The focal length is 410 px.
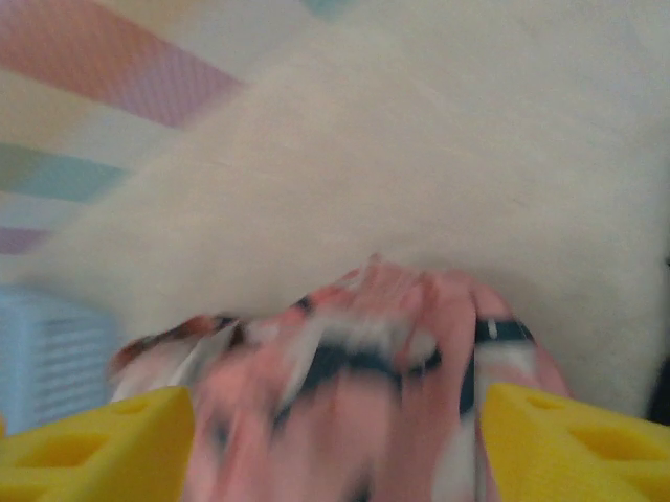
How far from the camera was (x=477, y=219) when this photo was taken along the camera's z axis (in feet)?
0.846

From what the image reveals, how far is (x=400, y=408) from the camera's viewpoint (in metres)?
0.141

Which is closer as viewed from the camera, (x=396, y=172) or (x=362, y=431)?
(x=362, y=431)

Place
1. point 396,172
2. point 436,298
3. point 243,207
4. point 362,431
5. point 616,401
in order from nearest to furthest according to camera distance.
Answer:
1. point 362,431
2. point 436,298
3. point 616,401
4. point 396,172
5. point 243,207

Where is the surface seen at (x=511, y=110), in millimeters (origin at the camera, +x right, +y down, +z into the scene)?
(110, -87, 249)

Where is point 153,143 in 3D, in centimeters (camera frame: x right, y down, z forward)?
(-17.7, -10.9, 41.0)

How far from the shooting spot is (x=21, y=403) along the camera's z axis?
14.65 inches

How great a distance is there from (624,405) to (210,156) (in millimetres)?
357

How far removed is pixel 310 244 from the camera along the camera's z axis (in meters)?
0.322

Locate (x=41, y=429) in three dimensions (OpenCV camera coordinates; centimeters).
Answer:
(-5.0, 3.1, 7.1)

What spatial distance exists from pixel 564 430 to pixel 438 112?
0.790 ft

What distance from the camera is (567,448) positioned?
63 mm

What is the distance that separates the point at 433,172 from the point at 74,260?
0.449m

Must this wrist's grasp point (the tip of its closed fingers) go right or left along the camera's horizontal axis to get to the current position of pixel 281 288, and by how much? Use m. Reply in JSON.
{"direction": "left", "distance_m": 0.041}

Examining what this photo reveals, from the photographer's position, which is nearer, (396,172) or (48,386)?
(396,172)

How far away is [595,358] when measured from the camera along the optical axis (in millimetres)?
224

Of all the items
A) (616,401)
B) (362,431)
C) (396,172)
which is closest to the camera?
(362,431)

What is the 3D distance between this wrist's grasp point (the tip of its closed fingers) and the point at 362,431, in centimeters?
5.1

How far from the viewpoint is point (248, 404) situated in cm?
15.4

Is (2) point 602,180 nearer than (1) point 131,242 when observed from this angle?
Yes

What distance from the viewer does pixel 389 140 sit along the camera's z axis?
290 mm

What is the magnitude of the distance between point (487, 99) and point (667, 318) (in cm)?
15.7

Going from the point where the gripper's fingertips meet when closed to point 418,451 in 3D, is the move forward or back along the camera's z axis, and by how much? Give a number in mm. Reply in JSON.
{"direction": "forward", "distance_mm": 45}

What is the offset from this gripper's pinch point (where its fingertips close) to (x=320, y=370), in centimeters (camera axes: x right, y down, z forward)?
(-0.5, 0.8, 5.8)

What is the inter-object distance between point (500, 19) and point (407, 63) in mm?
62

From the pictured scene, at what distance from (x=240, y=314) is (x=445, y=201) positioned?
0.198 metres

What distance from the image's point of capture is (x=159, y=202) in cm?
41.8
